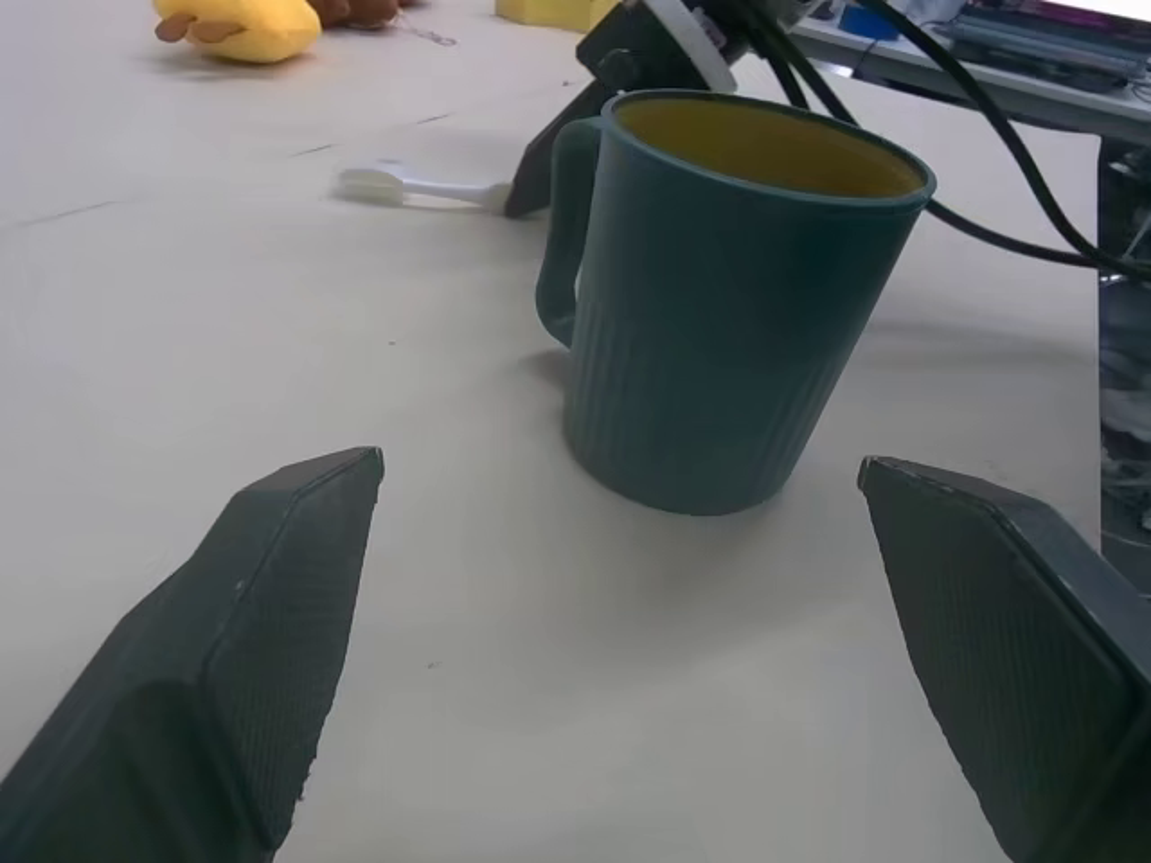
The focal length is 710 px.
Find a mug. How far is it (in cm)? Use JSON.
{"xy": [729, 229], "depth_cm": 14.3}
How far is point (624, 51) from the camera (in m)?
0.260
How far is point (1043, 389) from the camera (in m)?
0.273
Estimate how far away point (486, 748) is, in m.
0.132
